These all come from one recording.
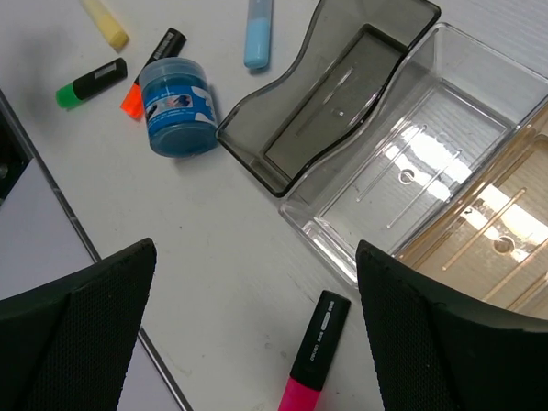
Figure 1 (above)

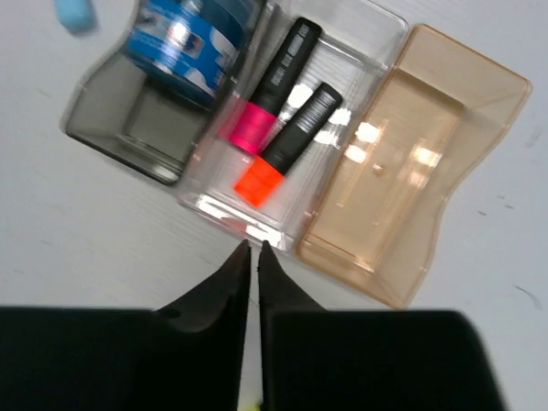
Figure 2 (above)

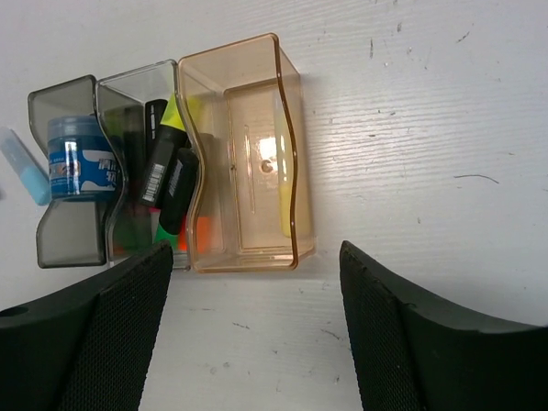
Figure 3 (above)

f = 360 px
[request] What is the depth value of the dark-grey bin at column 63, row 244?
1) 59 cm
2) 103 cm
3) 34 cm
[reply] 3
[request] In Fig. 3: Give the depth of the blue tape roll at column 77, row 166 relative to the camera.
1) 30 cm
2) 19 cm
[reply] 1
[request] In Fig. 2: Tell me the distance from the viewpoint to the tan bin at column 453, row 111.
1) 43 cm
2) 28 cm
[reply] 2
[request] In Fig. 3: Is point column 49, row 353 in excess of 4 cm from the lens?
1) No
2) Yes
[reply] 2
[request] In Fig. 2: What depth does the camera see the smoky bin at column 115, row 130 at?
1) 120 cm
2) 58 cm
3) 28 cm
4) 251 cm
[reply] 3
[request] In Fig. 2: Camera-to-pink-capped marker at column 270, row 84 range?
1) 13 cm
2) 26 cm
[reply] 2
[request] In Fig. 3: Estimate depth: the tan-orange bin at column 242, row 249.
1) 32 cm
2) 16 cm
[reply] 1
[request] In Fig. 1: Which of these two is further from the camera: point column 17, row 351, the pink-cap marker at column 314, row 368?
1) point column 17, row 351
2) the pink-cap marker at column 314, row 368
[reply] 2
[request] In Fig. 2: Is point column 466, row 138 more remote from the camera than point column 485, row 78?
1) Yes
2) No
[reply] 1
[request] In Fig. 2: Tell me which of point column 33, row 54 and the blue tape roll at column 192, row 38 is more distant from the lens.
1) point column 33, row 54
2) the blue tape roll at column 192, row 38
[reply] 1
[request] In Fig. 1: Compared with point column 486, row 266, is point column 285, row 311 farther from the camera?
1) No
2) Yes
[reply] 2
